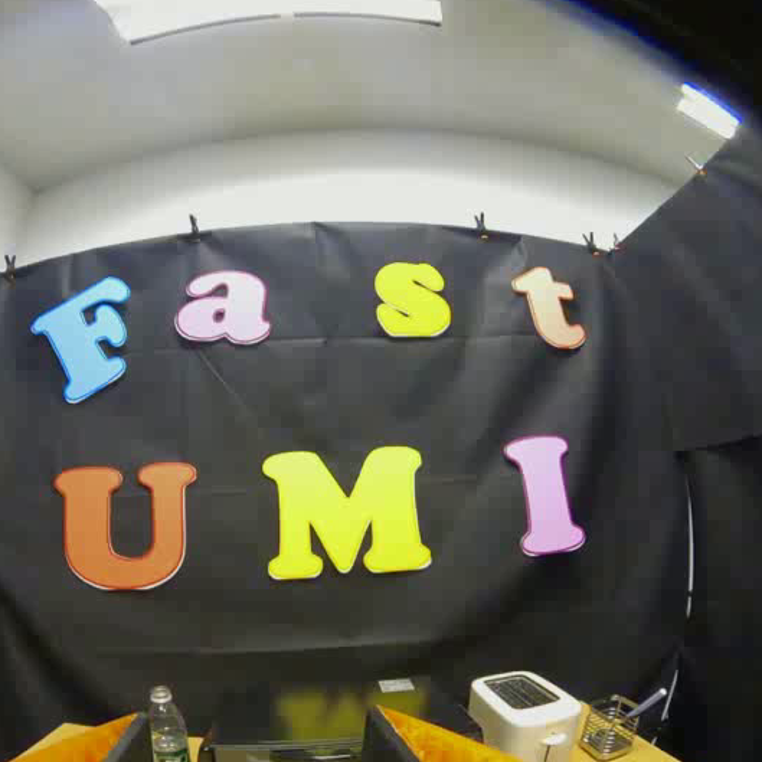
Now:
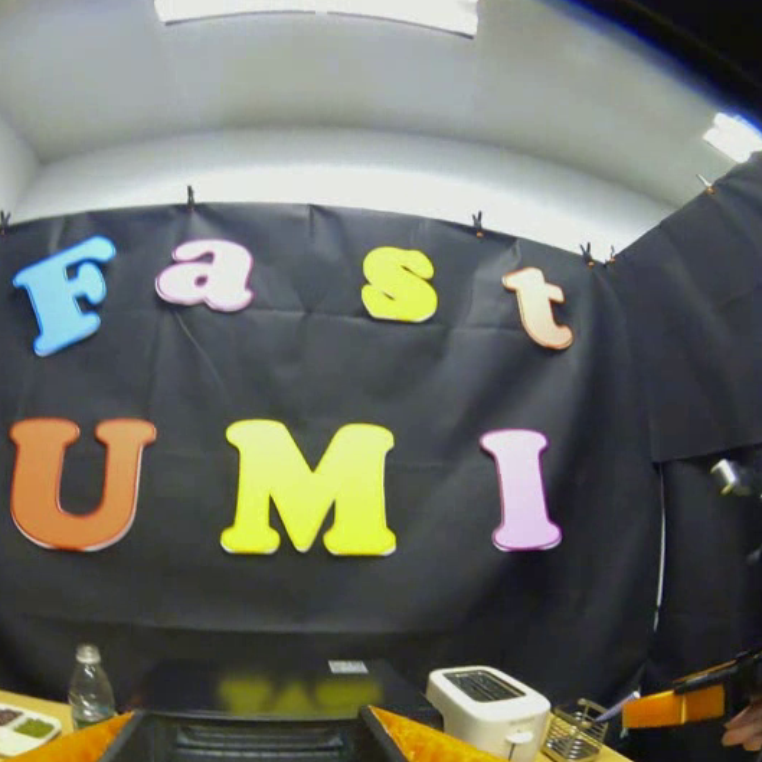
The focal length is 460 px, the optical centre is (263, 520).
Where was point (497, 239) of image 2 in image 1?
[502, 240]
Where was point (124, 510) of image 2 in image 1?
[175, 549]
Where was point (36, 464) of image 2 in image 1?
[85, 512]
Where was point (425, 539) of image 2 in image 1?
[458, 550]
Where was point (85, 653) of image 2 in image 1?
[158, 693]
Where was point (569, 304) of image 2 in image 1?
[579, 300]
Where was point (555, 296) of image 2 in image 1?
[564, 293]
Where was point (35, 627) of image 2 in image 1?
[102, 665]
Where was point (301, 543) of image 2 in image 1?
[343, 565]
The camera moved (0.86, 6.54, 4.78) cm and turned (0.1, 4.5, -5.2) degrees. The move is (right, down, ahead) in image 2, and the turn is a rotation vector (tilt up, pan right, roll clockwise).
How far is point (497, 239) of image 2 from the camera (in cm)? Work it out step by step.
Same point in image 1: (502, 240)
Lens distortion: too large to triangulate
Depth by eye ~ 92.9 cm
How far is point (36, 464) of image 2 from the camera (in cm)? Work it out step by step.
Same point in image 1: (85, 512)
Lens distortion: too large to triangulate
Depth by eye ~ 82.3 cm
